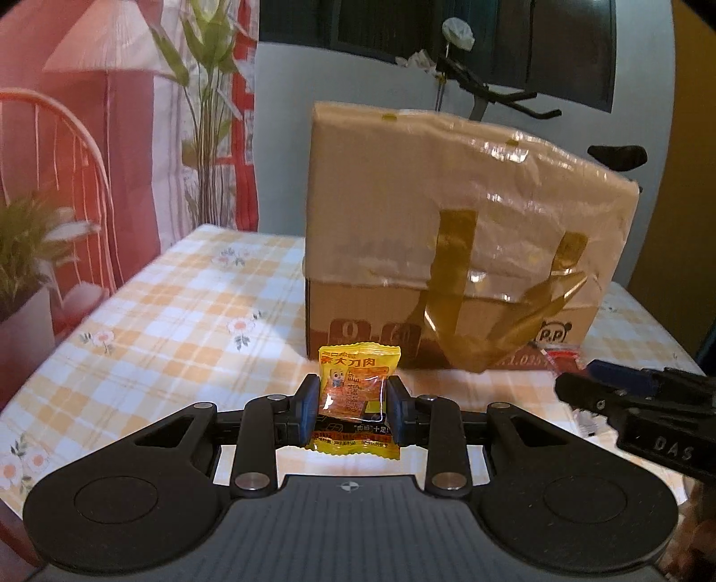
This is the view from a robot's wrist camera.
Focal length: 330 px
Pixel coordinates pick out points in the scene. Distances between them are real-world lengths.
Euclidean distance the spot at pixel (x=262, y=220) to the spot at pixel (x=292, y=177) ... 20.6 cm.
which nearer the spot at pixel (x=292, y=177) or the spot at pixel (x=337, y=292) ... The spot at pixel (x=337, y=292).
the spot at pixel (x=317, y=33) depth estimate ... 110.8 cm.
